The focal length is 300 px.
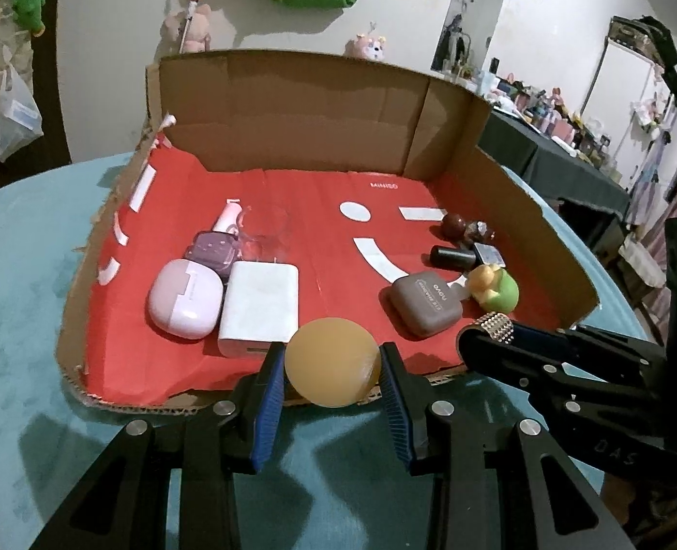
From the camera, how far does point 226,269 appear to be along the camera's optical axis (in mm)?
189

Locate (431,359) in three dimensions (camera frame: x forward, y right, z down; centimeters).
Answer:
(19.4, 6.5, 5.8)

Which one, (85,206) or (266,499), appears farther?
(85,206)

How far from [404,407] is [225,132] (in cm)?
29.6

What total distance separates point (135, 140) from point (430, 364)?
147.7 cm

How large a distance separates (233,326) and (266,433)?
0.090 metres

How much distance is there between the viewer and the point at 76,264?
0.598 ft

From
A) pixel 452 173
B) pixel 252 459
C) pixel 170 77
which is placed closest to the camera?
pixel 252 459

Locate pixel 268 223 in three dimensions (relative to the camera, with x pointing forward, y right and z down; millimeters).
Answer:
(255, -61, -45)

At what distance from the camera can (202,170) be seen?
281 millimetres

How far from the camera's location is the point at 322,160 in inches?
12.74

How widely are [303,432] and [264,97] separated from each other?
28.8cm

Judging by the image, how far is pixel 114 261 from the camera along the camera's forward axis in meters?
0.154

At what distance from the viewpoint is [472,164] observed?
32.2cm

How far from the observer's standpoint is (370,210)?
11.90 inches

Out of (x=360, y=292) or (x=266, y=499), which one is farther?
(x=360, y=292)

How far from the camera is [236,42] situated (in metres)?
0.876

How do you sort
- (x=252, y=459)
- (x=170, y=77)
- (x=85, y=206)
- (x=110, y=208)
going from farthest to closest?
1. (x=85, y=206)
2. (x=170, y=77)
3. (x=110, y=208)
4. (x=252, y=459)

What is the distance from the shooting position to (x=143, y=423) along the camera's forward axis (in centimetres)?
6.3

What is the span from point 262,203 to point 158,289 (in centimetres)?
14.7

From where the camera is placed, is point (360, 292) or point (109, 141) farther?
point (109, 141)

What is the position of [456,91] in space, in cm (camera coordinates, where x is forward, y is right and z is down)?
(28.1, 13.9, -21.3)

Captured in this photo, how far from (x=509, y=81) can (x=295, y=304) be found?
173.9 centimetres
